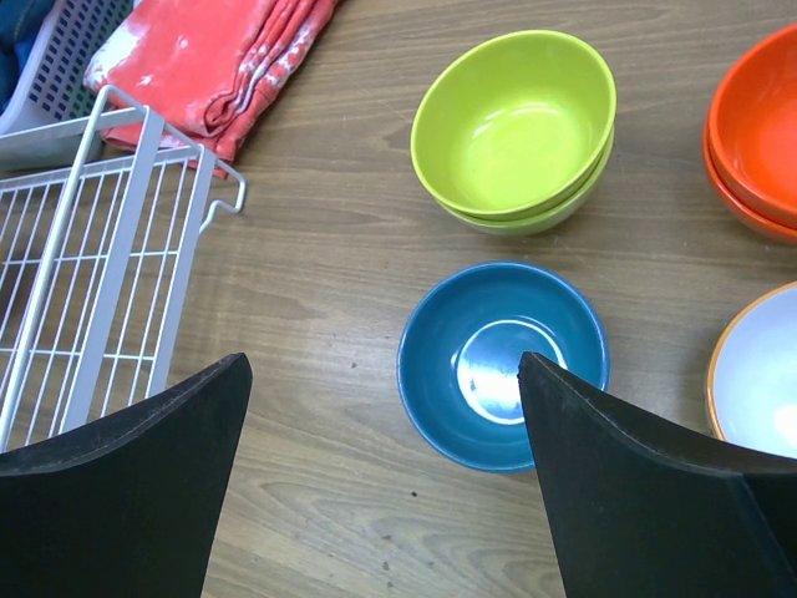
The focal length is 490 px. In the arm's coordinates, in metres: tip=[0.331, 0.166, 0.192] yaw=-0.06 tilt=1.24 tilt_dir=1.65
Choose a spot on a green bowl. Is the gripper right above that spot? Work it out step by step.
Green bowl: at (513, 123)
Spot straight below the gripper: (496, 420)
Offset right in the picture ≈ 0.032 m
Offset up in the picture ≈ 0.177 m
Picture right, in the arm's axes = (cos(yaw), sin(yaw)) = (cos(-0.06), sin(-0.06)) = (0.998, -0.060)
Picture up, in the arm's axes = (-sin(yaw), cos(yaw)) = (0.060, 0.998)
Move = offset right × picture right + offset up × picture up = 0.032 × (0.998, -0.060) + 0.177 × (0.060, 0.998) = (0.043, 0.175) m
Target = tip + move = (0.331, 0.166) + (0.043, 0.175) = (0.374, 0.341) m
Length of the move = √(0.043² + 0.175²) = 0.180 m
Lined up (within 0.02 m)? 0.180 ≥ 0.02, so no
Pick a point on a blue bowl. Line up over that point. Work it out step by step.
Blue bowl: at (493, 312)
Spot straight below the gripper: (496, 420)
Offset right in the picture ≈ 0.005 m
Offset up in the picture ≈ 0.064 m
Picture right, in the arm's axes = (cos(yaw), sin(yaw)) = (cos(-0.06), sin(-0.06)) = (0.998, -0.060)
Picture up, in the arm's axes = (-sin(yaw), cos(yaw)) = (0.060, 0.998)
Move = offset right × picture right + offset up × picture up = 0.005 × (0.998, -0.060) + 0.064 × (0.060, 0.998) = (0.009, 0.064) m
Target = tip + move = (0.331, 0.166) + (0.009, 0.064) = (0.340, 0.230) m
Length of the move = √(0.009² + 0.064²) = 0.065 m
Lined up before moving (within 0.02 m)? 0.065 ≥ 0.02, so no
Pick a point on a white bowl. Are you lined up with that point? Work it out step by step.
White bowl: at (751, 383)
Spot straight below the gripper: (496, 420)
Offset right in the picture ≈ 0.132 m
Offset up in the picture ≈ 0.010 m
Picture right, in the arm's axes = (cos(yaw), sin(yaw)) = (cos(-0.06), sin(-0.06)) = (0.998, -0.060)
Picture up, in the arm's axes = (-sin(yaw), cos(yaw)) = (0.060, 0.998)
Move = offset right × picture right + offset up × picture up = 0.132 × (0.998, -0.060) + 0.010 × (0.060, 0.998) = (0.132, 0.002) m
Target = tip + move = (0.331, 0.166) + (0.132, 0.002) = (0.463, 0.168) m
Length of the move = √(0.132² + 0.002²) = 0.132 m
Lined up (within 0.02 m)? 0.132 ≥ 0.02, so no
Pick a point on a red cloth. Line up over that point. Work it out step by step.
Red cloth: at (208, 62)
Spot straight below the gripper: (496, 420)
Offset right in the picture ≈ -0.234 m
Offset up in the picture ≈ 0.332 m
Picture right, in the arm's axes = (cos(yaw), sin(yaw)) = (cos(-0.06), sin(-0.06)) = (0.998, -0.060)
Picture up, in the arm's axes = (-sin(yaw), cos(yaw)) = (0.060, 0.998)
Move = offset right × picture right + offset up × picture up = -0.234 × (0.998, -0.060) + 0.332 × (0.060, 0.998) = (-0.214, 0.345) m
Target = tip + move = (0.331, 0.166) + (-0.214, 0.345) = (0.117, 0.511) m
Length of the move = √((-0.214)² + 0.345²) = 0.406 m
Lined up before moving (within 0.02 m)? 0.406 ≥ 0.02, so no
